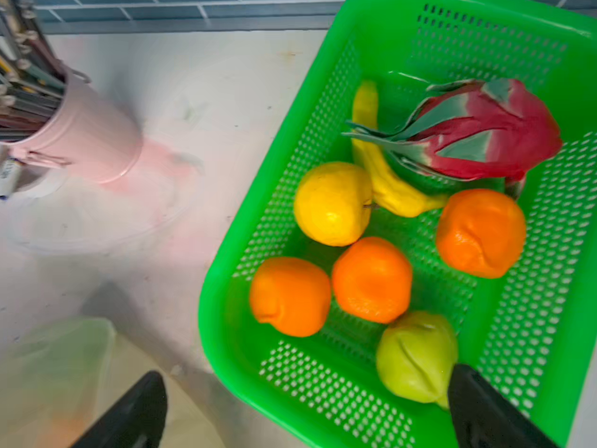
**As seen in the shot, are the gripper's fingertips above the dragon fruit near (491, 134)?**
no

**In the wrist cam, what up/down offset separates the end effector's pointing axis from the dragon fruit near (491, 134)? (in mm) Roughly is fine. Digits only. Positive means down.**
-13

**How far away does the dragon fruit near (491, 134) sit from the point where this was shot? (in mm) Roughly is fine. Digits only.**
268

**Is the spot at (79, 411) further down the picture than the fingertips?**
yes

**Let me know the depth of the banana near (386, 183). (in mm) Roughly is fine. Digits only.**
317

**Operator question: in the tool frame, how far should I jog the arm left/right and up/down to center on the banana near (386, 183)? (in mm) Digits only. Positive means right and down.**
87, 41

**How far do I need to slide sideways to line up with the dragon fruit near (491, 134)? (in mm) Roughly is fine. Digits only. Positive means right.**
161

